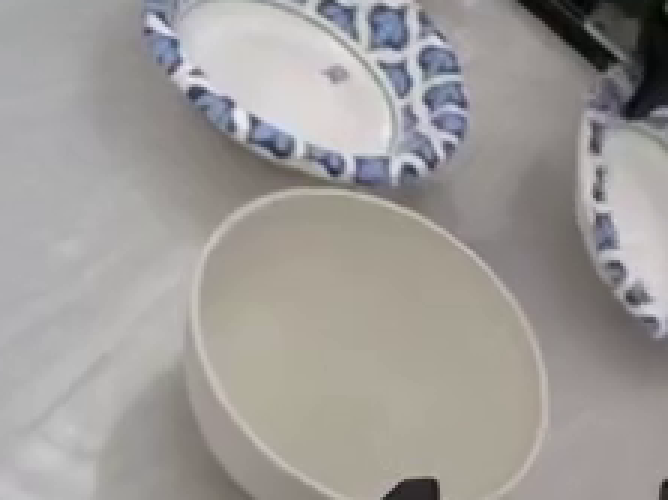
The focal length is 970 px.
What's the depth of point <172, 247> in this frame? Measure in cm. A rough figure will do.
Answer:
48
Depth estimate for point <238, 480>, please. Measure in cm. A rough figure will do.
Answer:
38
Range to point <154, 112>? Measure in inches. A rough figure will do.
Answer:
21
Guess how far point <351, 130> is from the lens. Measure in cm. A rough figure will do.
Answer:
58
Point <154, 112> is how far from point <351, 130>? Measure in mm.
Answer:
116
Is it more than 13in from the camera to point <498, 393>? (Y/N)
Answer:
Y
